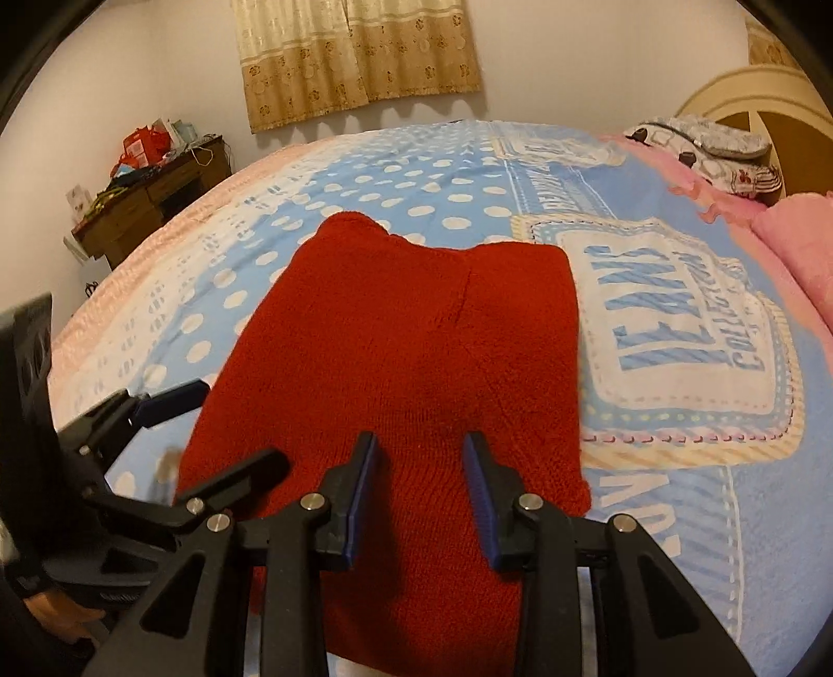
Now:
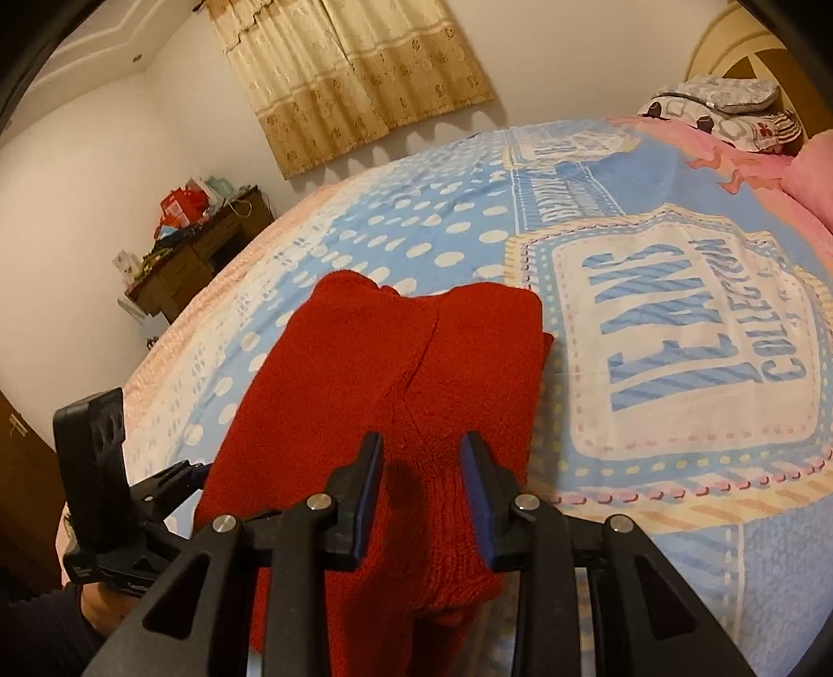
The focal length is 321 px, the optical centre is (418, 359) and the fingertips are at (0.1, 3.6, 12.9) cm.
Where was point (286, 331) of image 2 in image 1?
[289, 264]
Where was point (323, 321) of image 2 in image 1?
[335, 258]
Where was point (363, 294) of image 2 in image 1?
[379, 237]
